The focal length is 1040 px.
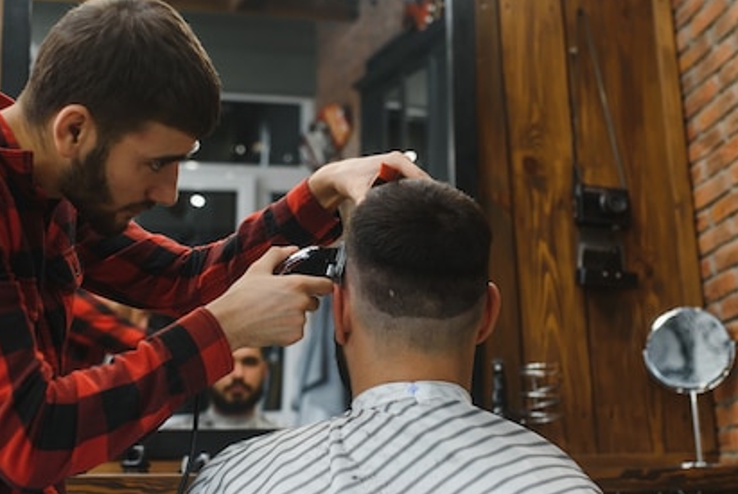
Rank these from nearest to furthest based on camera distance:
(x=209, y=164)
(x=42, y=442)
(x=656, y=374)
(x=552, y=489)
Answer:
1. (x=42, y=442)
2. (x=552, y=489)
3. (x=656, y=374)
4. (x=209, y=164)

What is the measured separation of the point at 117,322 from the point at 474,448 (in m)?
1.66

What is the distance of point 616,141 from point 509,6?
554 mm

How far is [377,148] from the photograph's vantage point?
12.6ft

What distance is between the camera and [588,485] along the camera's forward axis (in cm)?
142

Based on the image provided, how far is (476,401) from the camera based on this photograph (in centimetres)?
299

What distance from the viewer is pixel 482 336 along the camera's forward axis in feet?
4.97

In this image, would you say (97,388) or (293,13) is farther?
(293,13)

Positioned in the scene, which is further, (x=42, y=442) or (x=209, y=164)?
(x=209, y=164)

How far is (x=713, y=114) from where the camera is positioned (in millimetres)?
3321

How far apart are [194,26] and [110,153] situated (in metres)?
2.30

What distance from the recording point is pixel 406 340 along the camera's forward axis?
1.46m

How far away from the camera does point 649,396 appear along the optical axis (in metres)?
3.21

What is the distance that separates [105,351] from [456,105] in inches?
49.5

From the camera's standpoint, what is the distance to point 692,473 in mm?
2701

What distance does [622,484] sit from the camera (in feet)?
8.58

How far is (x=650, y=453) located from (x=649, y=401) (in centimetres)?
16

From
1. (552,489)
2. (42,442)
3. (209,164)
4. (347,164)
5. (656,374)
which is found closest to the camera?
(42,442)

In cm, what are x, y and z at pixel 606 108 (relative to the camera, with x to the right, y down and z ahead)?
(76, -44, 340)

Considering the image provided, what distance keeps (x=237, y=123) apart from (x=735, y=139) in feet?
5.33

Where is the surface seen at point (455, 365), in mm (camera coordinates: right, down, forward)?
(122, 169, 1480)

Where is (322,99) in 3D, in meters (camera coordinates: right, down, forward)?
(-0.18, -0.56, 3.93)
